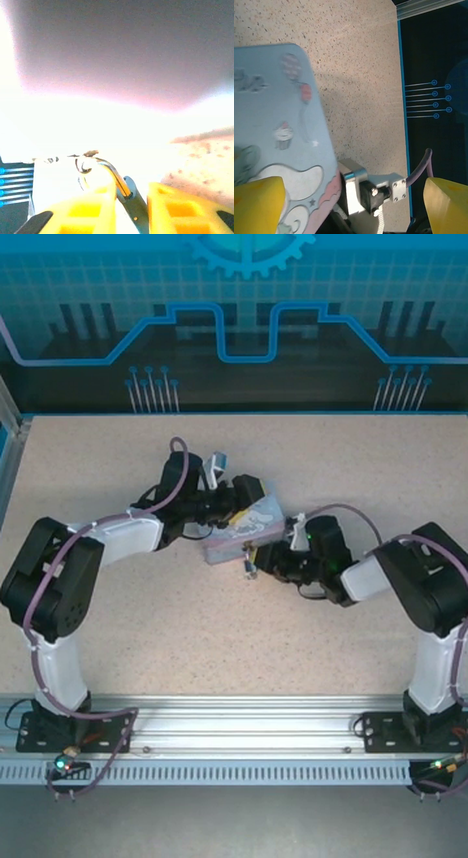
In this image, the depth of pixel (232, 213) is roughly 6 centimeters.
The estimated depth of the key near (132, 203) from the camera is 9 centimeters.
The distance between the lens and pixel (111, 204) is 7 centimeters.
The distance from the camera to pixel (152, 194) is 7 centimeters.
